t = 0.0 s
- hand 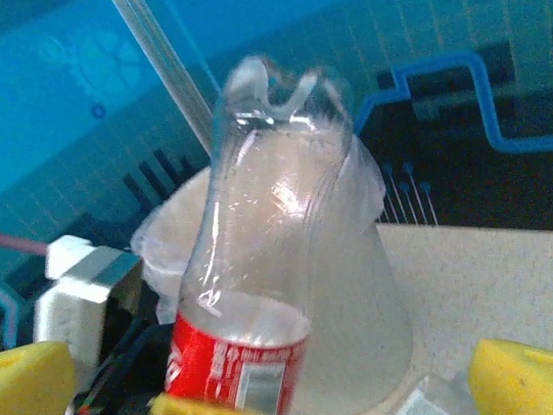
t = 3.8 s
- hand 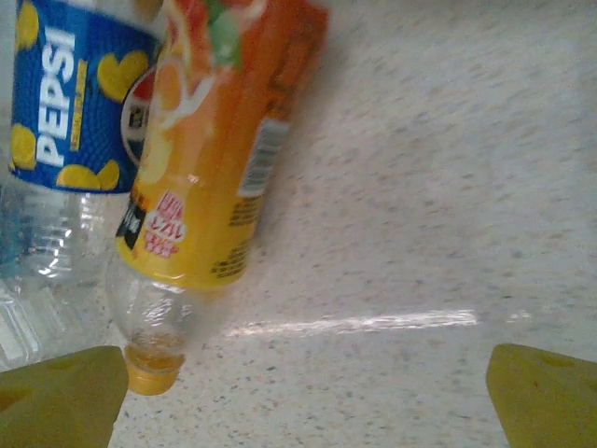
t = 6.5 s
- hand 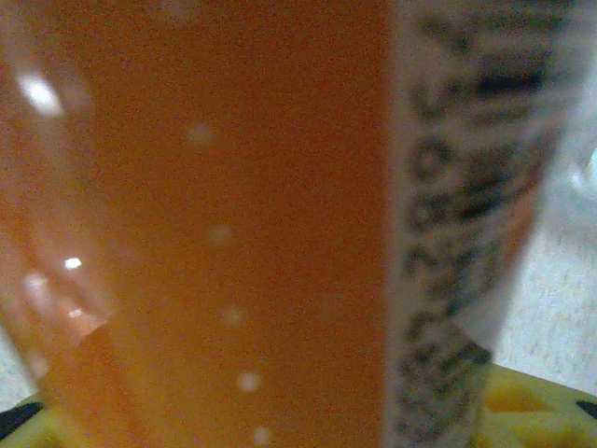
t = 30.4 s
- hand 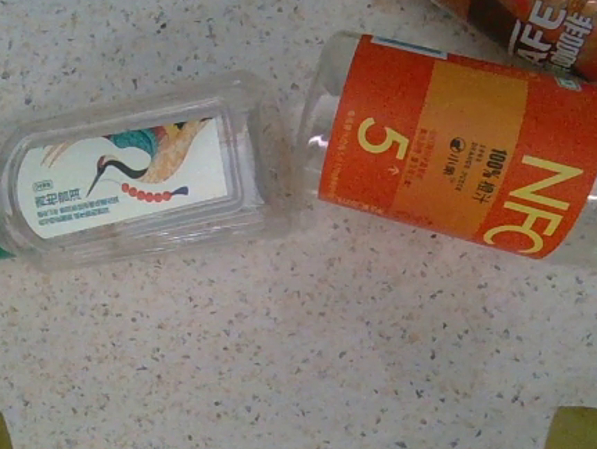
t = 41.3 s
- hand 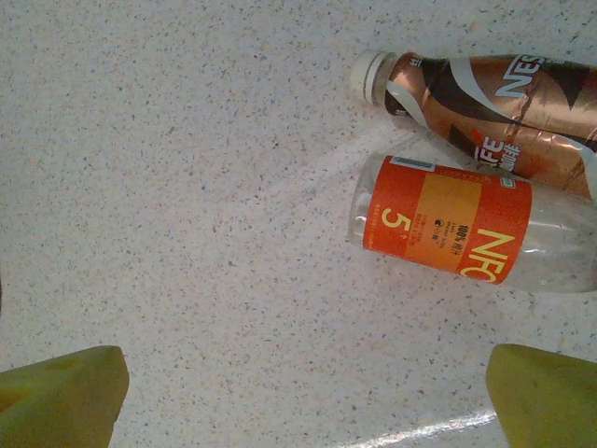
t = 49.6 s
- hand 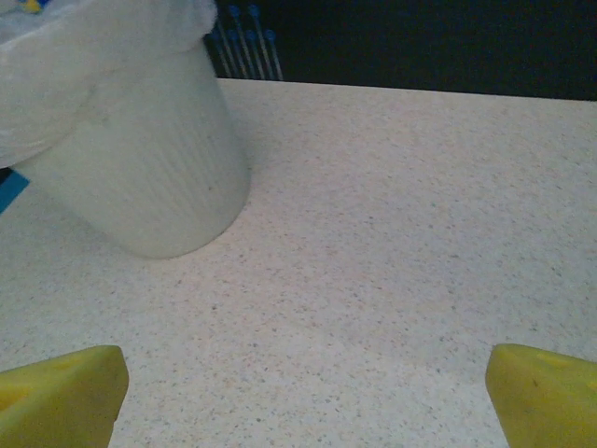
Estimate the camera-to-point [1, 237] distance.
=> About 22.8 in from the camera.
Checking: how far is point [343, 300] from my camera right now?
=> Roughly 16.0 in.
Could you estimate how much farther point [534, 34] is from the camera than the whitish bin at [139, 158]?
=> The gap is 4.3 in.
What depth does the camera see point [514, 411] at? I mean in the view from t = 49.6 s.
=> Around 3.3 in.
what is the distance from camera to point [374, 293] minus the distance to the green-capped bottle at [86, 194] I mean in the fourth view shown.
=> I'd say 1.7 in.
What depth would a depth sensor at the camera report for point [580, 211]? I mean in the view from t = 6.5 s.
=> Around 9.4 in.
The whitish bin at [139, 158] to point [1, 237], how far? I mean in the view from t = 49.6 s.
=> ~16.3 in
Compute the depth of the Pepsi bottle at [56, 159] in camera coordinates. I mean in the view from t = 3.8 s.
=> It's roughly 6.2 in from the lens.
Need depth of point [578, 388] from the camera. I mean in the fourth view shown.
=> It's 8.3 in away.
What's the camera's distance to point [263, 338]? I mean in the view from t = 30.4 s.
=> 9.1 in from the camera.
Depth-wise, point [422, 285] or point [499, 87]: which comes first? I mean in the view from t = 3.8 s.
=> Point [499, 87] is closer.
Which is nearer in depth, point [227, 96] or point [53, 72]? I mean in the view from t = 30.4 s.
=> Point [227, 96] sits closer.
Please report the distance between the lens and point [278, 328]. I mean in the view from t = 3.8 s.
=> Its depth is about 8.3 in.
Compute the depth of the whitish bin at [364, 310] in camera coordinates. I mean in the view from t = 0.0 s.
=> About 16.9 in from the camera.
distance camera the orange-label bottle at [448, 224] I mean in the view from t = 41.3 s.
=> 7.2 in or so.
